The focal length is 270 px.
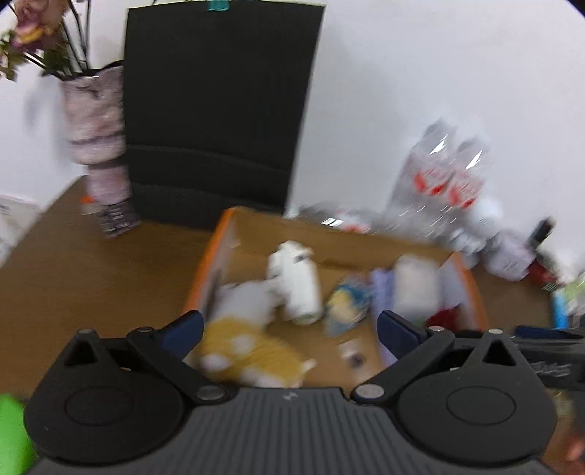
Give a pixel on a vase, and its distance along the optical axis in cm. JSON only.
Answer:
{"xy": [97, 146], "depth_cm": 32.3}

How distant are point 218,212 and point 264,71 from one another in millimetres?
210

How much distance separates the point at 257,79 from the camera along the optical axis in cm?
26.2

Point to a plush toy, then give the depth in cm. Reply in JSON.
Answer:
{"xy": [252, 351], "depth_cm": 23.1}

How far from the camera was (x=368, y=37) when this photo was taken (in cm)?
29.3

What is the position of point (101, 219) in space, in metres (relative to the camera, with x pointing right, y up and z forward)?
(-0.325, 0.047, 0.384)

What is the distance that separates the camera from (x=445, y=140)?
1.135 feet

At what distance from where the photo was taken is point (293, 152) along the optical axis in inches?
12.40

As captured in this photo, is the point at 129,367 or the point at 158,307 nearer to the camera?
the point at 129,367

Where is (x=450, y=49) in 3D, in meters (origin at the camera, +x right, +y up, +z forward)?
(0.233, 0.291, 0.274)

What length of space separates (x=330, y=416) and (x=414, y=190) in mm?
415

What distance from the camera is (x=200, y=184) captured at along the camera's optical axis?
0.362 meters

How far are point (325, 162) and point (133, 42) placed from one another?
35.6 cm

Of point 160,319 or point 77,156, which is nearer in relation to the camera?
point 160,319

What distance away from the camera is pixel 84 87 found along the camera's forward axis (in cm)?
25.0

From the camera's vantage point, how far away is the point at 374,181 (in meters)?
0.456

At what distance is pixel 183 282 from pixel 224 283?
5.5cm

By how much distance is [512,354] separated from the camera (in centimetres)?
6.3
